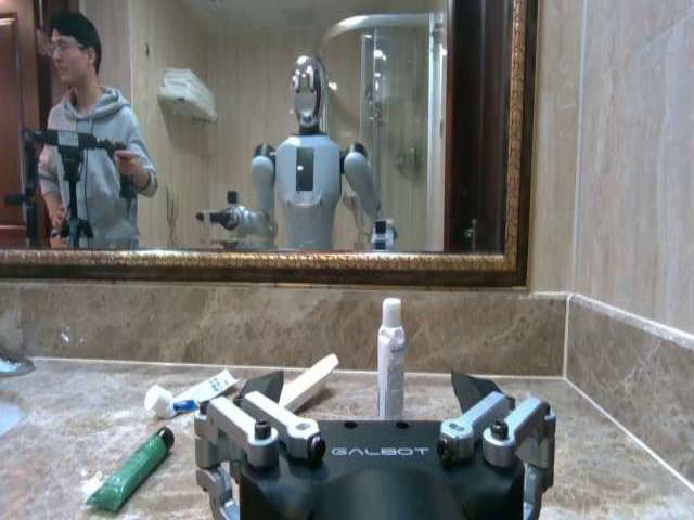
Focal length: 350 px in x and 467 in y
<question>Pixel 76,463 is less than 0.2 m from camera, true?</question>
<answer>No.</answer>
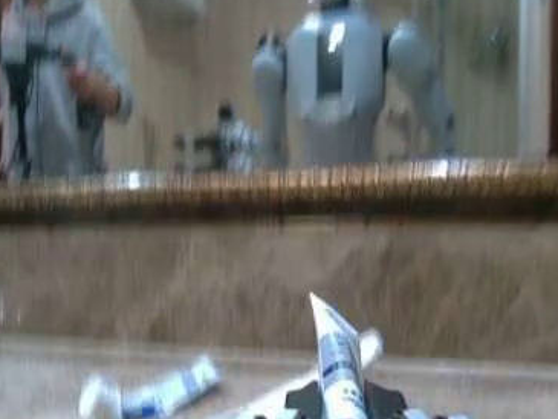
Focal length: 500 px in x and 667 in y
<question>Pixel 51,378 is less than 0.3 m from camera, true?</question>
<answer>No.</answer>
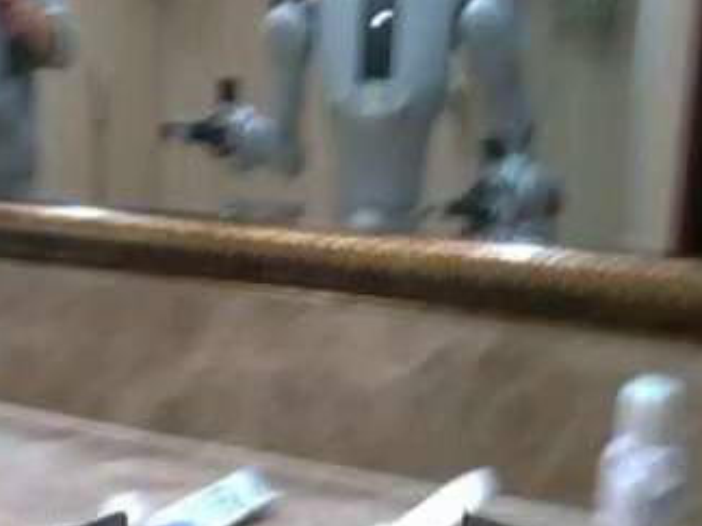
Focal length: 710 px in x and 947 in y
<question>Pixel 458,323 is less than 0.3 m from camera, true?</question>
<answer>No.</answer>
